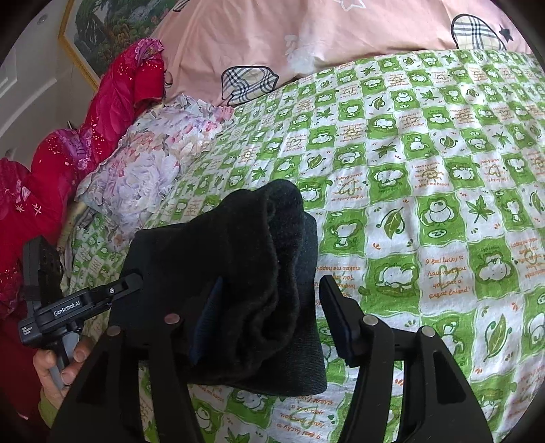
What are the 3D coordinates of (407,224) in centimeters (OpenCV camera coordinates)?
(10.4, 0.0, 13.5)

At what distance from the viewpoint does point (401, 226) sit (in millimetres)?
137

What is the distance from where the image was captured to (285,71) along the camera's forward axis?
0.34 metres

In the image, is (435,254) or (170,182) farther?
(170,182)

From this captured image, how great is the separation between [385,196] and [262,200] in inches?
4.61

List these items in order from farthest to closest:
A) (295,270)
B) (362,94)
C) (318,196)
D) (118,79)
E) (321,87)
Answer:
(118,79), (321,87), (362,94), (318,196), (295,270)

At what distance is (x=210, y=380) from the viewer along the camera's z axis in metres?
0.08

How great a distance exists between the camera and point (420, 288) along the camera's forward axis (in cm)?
10.4

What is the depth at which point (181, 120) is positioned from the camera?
18.51 inches

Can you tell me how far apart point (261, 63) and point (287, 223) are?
0.44m

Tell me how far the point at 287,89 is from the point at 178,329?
0.44 meters

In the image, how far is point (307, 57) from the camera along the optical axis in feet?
0.98

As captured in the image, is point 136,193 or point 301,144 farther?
point 136,193

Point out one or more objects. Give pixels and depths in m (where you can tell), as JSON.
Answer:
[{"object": "pants", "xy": [245, 272], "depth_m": 0.100}, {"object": "red quilt", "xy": [68, 143]}]

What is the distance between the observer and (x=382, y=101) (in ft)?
0.72

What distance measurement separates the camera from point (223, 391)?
12.2 centimetres

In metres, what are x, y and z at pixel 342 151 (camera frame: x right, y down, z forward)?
(0.083, -0.084, 0.220)

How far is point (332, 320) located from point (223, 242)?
7.1cm
